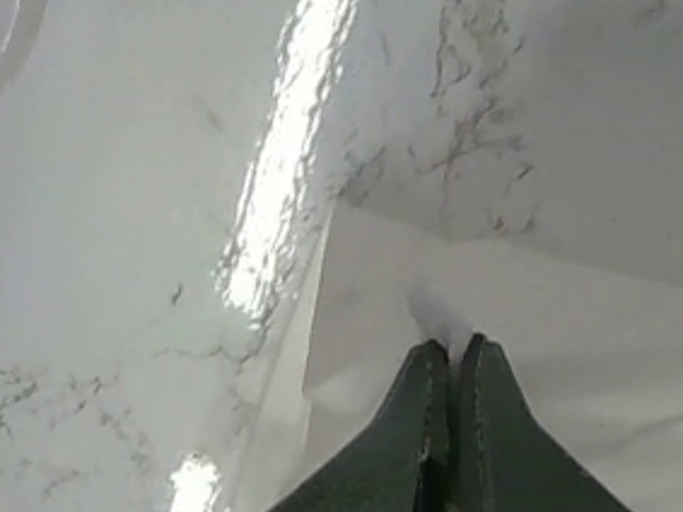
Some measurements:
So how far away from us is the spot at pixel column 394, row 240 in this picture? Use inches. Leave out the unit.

10.2

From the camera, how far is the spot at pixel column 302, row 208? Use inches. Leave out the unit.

10.3

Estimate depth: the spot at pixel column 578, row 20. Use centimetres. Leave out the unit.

22.7

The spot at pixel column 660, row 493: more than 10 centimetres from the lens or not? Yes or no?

yes

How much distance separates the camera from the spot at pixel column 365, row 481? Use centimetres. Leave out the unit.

9.1

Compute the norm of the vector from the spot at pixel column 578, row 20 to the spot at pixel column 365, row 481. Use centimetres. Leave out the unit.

16.8

